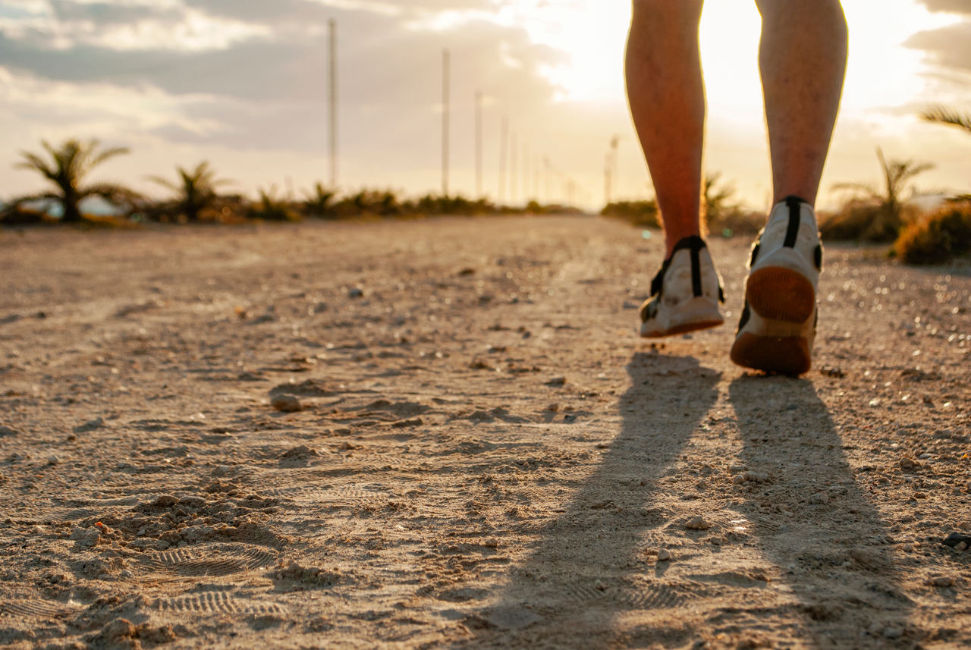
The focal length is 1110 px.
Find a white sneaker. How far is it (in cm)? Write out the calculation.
Pixel: (782, 293)
Opposite edges: (770, 371), (795, 196)
Apparent size = sqrt((795 - 770)^2 + (371 - 196)^2) = 177 px
Real size: about 23.4 cm
Distance = focal length * real size / apparent size = 1110 * 23.4 / 177 = 146.7 cm
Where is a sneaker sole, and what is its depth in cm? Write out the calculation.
Pixel: (686, 319)
Opposite edges: (641, 334), (720, 309)
Apparent size = sqrt((720 - 641)^2 + (334 - 309)^2) = 83 px
Real size: about 11.3 cm
Distance = focal length * real size / apparent size = 1110 * 11.3 / 83 = 151.1 cm
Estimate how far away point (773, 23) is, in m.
1.50
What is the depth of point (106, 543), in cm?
132.2
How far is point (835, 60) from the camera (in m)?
1.49
